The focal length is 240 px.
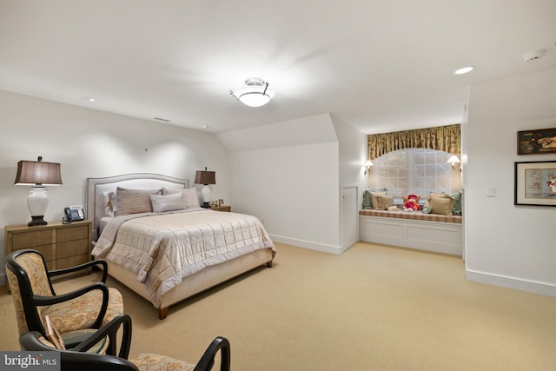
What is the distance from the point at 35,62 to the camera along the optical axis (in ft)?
7.52

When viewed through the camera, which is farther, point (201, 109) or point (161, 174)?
point (161, 174)

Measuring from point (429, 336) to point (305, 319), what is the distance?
1055mm

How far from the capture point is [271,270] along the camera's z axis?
3.53m

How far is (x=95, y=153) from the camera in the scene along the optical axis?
382cm

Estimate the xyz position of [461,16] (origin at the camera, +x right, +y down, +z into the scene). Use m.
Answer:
(1.26, -1.16, 1.64)

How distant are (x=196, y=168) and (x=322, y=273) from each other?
3.43 meters

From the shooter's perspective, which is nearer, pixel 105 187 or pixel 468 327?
pixel 468 327

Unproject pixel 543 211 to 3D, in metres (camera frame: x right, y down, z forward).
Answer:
(3.02, 0.30, 2.73)

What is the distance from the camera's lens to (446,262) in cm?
379

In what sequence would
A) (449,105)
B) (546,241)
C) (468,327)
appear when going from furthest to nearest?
(449,105) > (546,241) > (468,327)

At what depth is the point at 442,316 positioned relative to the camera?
91.8 inches

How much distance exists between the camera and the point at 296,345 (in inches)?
76.4

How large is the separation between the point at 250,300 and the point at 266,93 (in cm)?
232

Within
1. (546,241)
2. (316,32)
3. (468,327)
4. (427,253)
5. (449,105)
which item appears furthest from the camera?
(427,253)

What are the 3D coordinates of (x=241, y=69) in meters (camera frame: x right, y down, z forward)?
(-0.37, -1.17, 2.43)

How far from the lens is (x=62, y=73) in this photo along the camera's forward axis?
8.28 ft

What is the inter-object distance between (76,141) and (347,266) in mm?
4548

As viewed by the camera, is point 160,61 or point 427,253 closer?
point 160,61

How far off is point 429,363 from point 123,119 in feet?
16.7

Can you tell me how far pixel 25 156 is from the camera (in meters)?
3.21

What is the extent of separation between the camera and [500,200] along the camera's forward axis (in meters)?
2.94

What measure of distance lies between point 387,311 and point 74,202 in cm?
446
